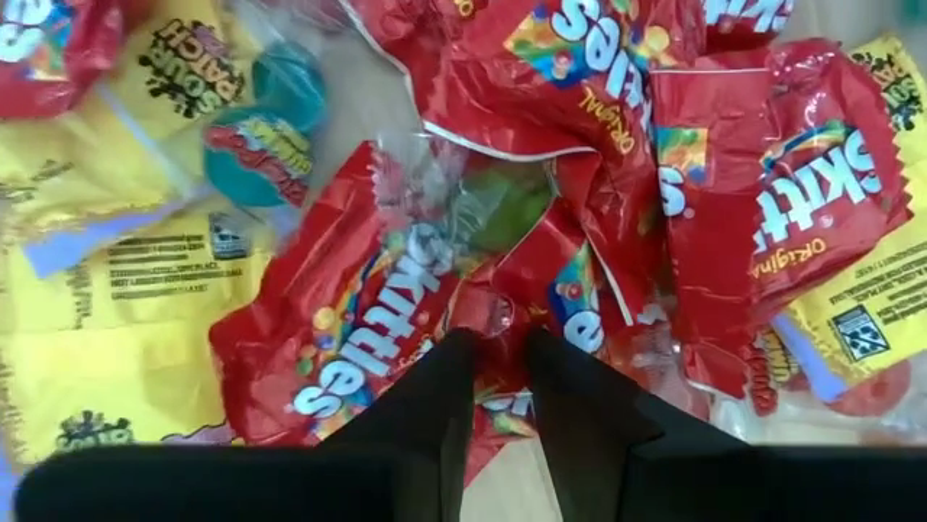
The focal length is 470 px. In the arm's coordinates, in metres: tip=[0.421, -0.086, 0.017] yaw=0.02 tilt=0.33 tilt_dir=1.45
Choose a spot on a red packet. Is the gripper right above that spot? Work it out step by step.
Red packet: pixel (63, 38)
Going straight down, the gripper lands at: (510, 347)
Error right in the picture ≈ -0.098 m
Error up in the picture ≈ 0.069 m
Picture right, in the arm's axes = (cos(yaw), sin(yaw)) = (cos(0.02), sin(0.02)) = (1.000, 0.020)
Picture up, in the arm's axes = (-sin(yaw), cos(yaw)) = (-0.020, 1.000)
Move = error right × picture right + error up × picture up = -0.098 × (1.000, 0.020) + 0.069 × (-0.020, 1.000) = (-0.099, 0.067) m
New position = tip + move = (0.421, -0.086) + (-0.099, 0.067) = (0.322, -0.019) m
Length of the move = √((-0.099)² + 0.067²) = 0.120 m
Lined up (within 0.02 m)? 0.120 ≥ 0.02, so no
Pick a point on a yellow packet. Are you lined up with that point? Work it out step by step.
Yellow packet: pixel (107, 376)
Going straight down, the gripper lands at: (510, 347)
Error right in the picture ≈ -0.100 m
Error up in the picture ≈ -0.008 m
Picture right, in the arm's axes = (cos(yaw), sin(yaw)) = (cos(0.02), sin(0.02)) = (1.000, 0.020)
Picture up, in the arm's axes = (-sin(yaw), cos(yaw)) = (-0.020, 1.000)
Move = error right × picture right + error up × picture up = -0.100 × (1.000, 0.020) + (-0.008) × (-0.020, 1.000) = (-0.100, -0.010) m
New position = tip + move = (0.421, -0.086) + (-0.100, -0.010) = (0.321, -0.096) m
Length of the move = √((-0.100)² + (-0.010)²) = 0.100 m
Lined up (within 0.02 m)? 0.100 ≥ 0.02, so no
